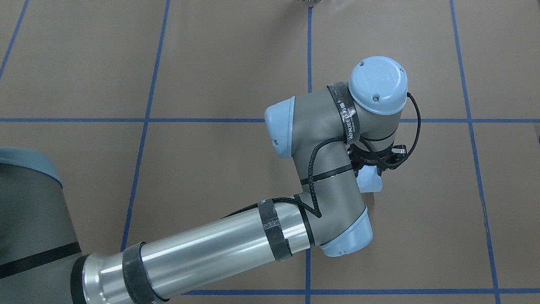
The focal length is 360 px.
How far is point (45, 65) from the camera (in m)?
0.94
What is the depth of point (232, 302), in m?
0.75
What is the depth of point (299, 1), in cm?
102.4
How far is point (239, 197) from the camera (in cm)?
82.6
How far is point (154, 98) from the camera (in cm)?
91.5
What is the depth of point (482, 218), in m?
0.82
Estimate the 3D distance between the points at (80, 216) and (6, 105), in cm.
36.9
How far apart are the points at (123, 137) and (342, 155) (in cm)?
64.2
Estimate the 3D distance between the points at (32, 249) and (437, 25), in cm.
101.2
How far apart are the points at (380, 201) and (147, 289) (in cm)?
53.0
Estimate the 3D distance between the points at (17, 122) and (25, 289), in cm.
68.6
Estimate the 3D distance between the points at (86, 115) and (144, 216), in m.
0.31
